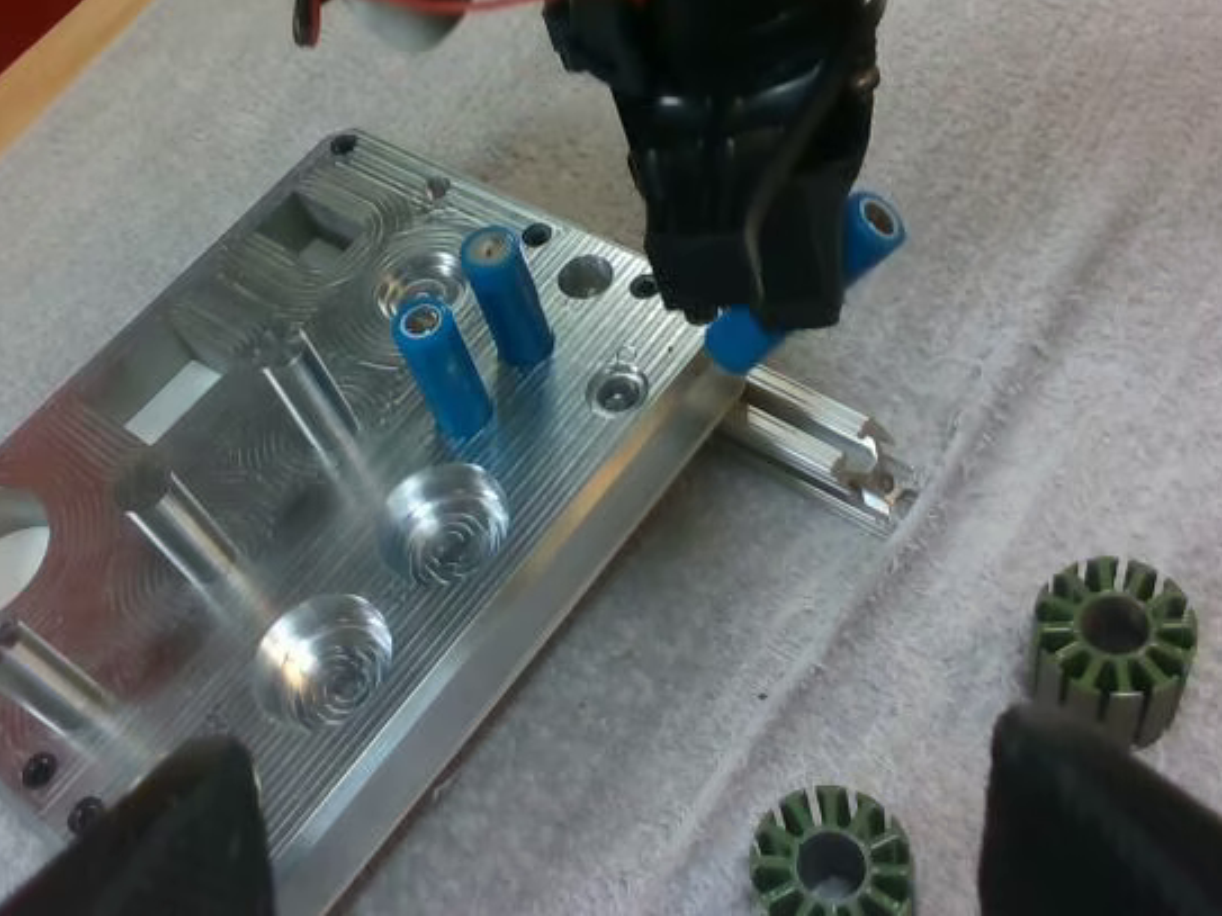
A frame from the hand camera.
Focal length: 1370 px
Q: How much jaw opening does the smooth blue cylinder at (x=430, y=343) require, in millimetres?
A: Roughly 18 mm
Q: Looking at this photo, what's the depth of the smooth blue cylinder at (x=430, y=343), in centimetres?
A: Roughly 38.3 cm
